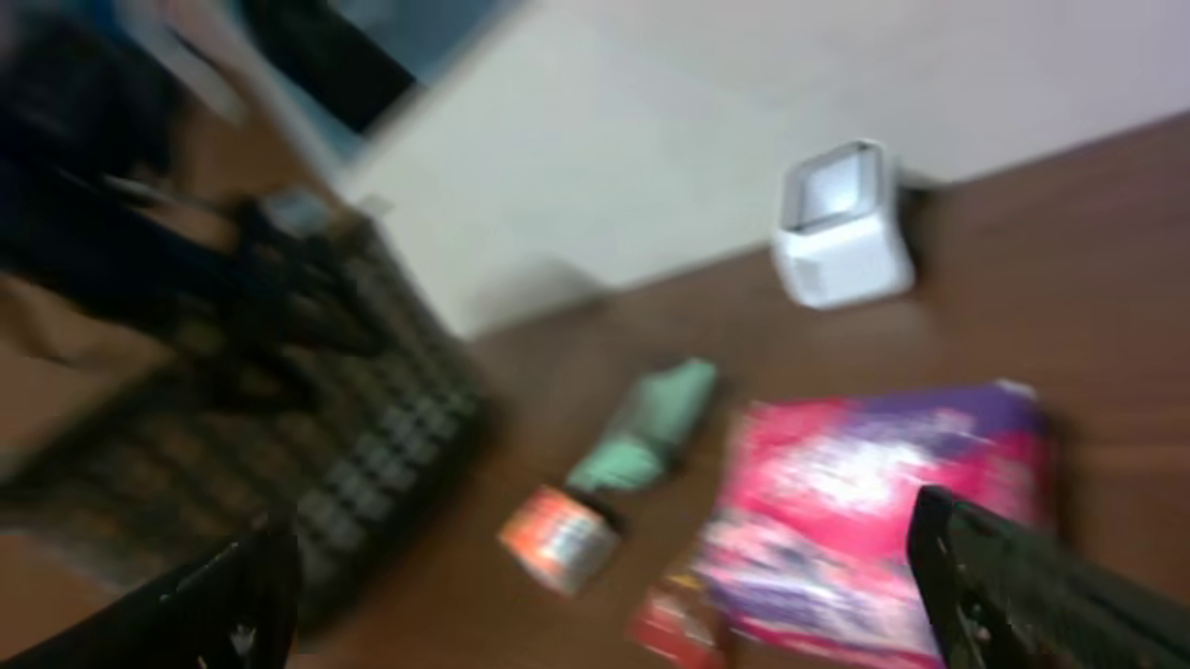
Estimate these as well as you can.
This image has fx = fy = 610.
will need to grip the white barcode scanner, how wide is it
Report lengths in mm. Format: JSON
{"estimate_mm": 93}
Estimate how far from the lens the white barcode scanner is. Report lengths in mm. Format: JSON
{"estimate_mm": 459}
